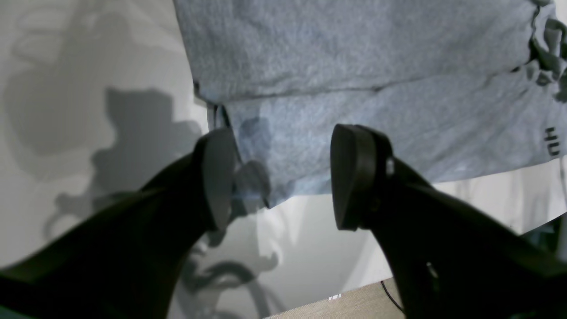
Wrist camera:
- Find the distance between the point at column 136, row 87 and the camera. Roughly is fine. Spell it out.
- eight inches
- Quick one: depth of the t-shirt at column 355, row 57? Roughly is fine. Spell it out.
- ten inches
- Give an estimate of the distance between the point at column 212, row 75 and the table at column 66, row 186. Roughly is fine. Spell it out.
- six inches
